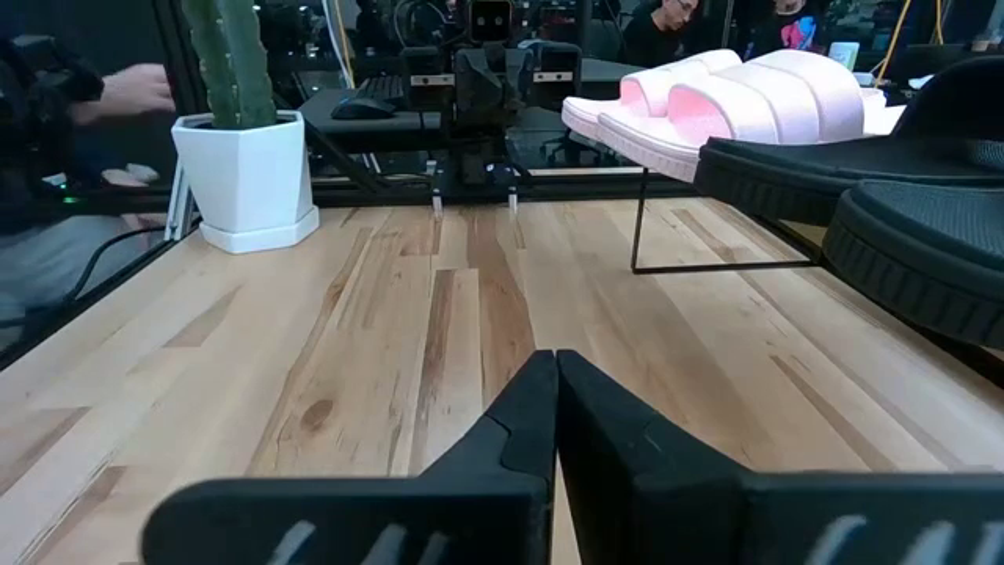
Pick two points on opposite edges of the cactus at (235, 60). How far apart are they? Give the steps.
True size ≈ 6.6 cm
Opposite edges: (201, 69), (265, 53)
Apparent size = √((265 − 201)² + (69 − 53)²) = 66 px
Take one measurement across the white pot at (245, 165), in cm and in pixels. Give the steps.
True size ≈ 13.5 cm
Opposite edges: (238, 131), (257, 250)
Apparent size = √((257 − 238)² + (250 − 131)²) = 121 px
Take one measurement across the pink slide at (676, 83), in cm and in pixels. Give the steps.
True size ≈ 10.8 cm
Opposite edges: (565, 123), (739, 62)
Apparent size = √((739 − 565)² + (123 − 62)²) = 184 px
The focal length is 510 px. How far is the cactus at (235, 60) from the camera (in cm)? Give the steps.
Distance from the camera = focal length × true size / apparent size = 510 × 6.6 / 66 = 51.0 cm
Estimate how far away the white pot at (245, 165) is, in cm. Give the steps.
Distance from the camera = focal length × true size / apparent size = 510 × 13.5 / 121 = 56.9 cm
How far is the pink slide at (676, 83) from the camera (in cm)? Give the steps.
Distance from the camera = focal length × true size / apparent size = 510 × 10.8 / 184 = 29.9 cm
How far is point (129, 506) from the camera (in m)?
0.270
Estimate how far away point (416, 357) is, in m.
0.395
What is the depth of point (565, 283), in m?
0.506
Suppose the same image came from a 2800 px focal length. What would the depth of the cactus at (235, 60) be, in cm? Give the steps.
Distance from the camera = focal length × true size / apparent size = 2800 × 6.6 / 66 = 280.0 cm
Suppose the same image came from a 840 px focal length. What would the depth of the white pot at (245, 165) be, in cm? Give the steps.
Distance from the camera = focal length × true size / apparent size = 840 × 13.5 / 121 = 93.7 cm
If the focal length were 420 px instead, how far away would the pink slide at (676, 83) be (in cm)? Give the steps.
Distance from the camera = focal length × true size / apparent size = 420 × 10.8 / 184 = 24.7 cm
